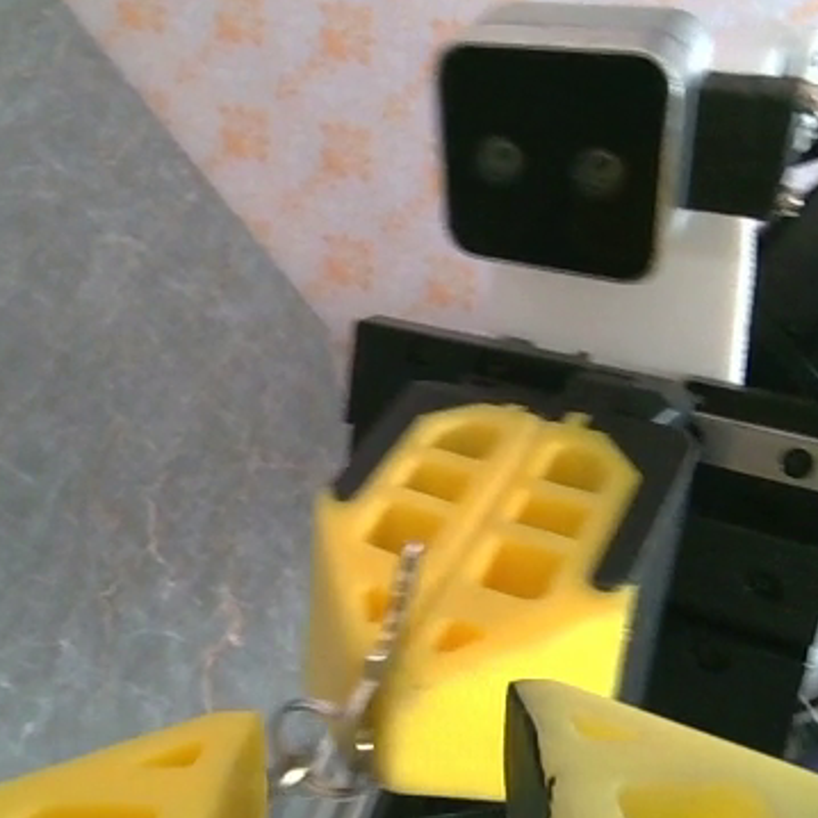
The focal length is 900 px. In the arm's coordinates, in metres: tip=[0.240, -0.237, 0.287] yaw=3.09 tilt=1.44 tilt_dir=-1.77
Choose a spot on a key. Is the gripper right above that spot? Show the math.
Key: at (386, 634)
Going straight down, the gripper lands: left of the image
Error right in the image: about 0.007 m
Error up in the image: about 0.019 m
Image right, in the arm's axes = (cos(yaw), sin(yaw)) = (cos(3.09), sin(3.09)) = (-0.999, 0.052)
Image up, in the arm's axes = (-sin(yaw), cos(yaw)) = (-0.052, -0.999)
Move = error right * image right + error up * image up = 0.007 * (-0.999, 0.052) + 0.019 * (-0.052, -0.999) = (-0.008, -0.019) m
New position = tip + move = (0.240, -0.237) + (-0.008, -0.019) = (0.232, -0.256) m
Length of the move = sqrt((-0.008)^2 + (-0.019)^2) = 0.021 m
Lined up (within 0.02 m)? 0.021 >= 0.02, so no
